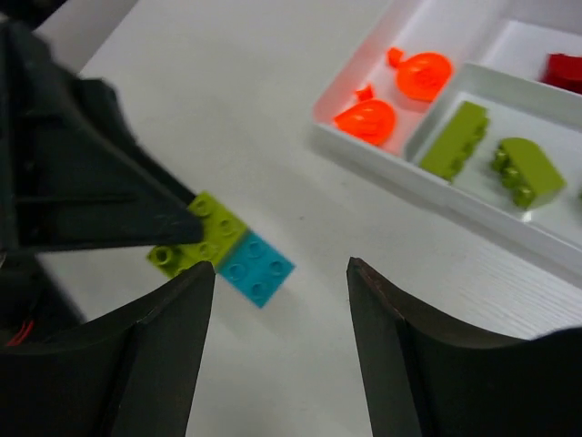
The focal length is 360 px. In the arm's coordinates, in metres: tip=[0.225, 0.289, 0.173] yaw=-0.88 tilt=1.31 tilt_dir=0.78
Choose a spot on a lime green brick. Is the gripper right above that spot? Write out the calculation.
Lime green brick: pixel (453, 146)
Spot straight below the gripper: (355, 320)
Error right in the image ≈ 0.090 m
Error up in the image ≈ 0.112 m
Image right, in the arm's axes = (cos(yaw), sin(yaw)) = (cos(-0.88), sin(-0.88)) = (0.637, -0.771)
Image up, in the arm's axes = (-sin(yaw), cos(yaw)) = (0.771, 0.637)
Move = error right × image right + error up × image up = 0.090 × (0.637, -0.771) + 0.112 × (0.771, 0.637) = (0.144, 0.002) m
Target = tip + move = (0.225, 0.289) + (0.144, 0.002) = (0.369, 0.291) m
Distance to move = √(0.144² + 0.002²) = 0.144 m
Lined up (within 0.02 m)? 0.144 ≥ 0.02, so no
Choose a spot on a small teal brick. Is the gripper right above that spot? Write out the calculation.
Small teal brick: pixel (255, 268)
Spot straight below the gripper: (355, 320)
Error right in the image ≈ -0.027 m
Error up in the image ≈ 0.012 m
Image right, in the arm's axes = (cos(yaw), sin(yaw)) = (cos(-0.88), sin(-0.88)) = (0.637, -0.771)
Image up, in the arm's axes = (-sin(yaw), cos(yaw)) = (0.771, 0.637)
Move = error right × image right + error up × image up = -0.027 × (0.637, -0.771) + 0.012 × (0.771, 0.637) = (-0.008, 0.028) m
Target = tip + move = (0.225, 0.289) + (-0.008, 0.028) = (0.217, 0.317) m
Distance to move = √((-0.008)² + 0.028²) = 0.029 m
Lined up (within 0.02 m)? 0.029 ≥ 0.02, so no
